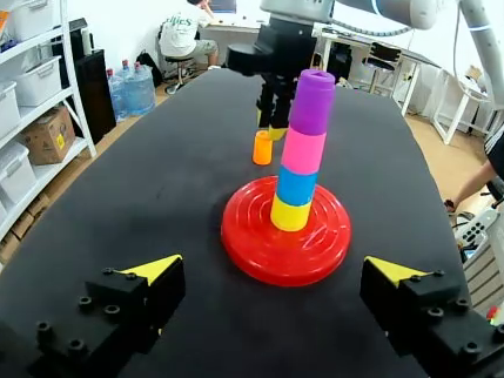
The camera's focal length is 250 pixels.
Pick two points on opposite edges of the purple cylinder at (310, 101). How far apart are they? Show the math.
True span: about 3.2 cm
Endpoints: (295, 98), (330, 106)
Apparent span = sqrt((330 - 295)^2 + (106 - 98)^2) = 36 px
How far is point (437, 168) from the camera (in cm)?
169.6
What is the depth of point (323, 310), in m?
0.244
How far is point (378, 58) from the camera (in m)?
1.886
